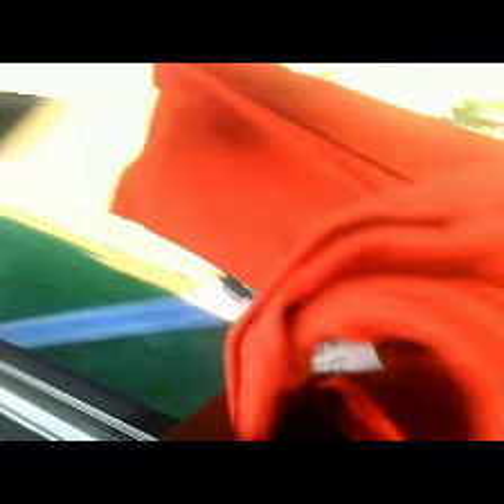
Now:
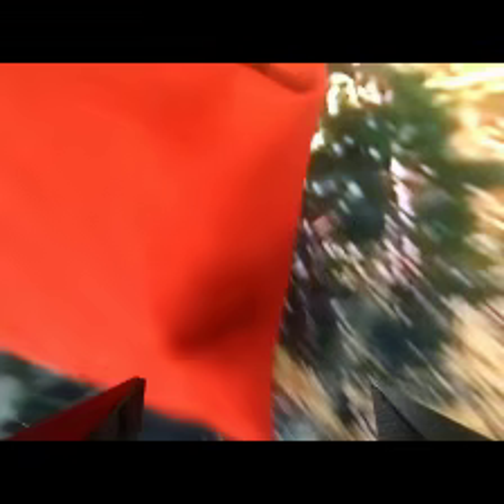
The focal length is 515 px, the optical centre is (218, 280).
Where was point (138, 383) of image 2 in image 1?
on the gripper
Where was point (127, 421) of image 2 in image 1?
on the gripper
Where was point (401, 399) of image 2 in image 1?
on the gripper
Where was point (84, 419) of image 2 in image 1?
on the gripper
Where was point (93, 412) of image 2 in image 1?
on the gripper
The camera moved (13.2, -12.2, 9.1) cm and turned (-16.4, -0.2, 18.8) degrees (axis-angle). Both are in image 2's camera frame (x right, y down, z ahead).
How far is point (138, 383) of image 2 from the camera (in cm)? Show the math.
In image 1: it moves with the camera, so can't triangulate
Depth ≈ 16.0 cm
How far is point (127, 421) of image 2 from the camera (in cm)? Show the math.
In image 1: it moves with the camera, so can't triangulate
Depth ≈ 14.7 cm
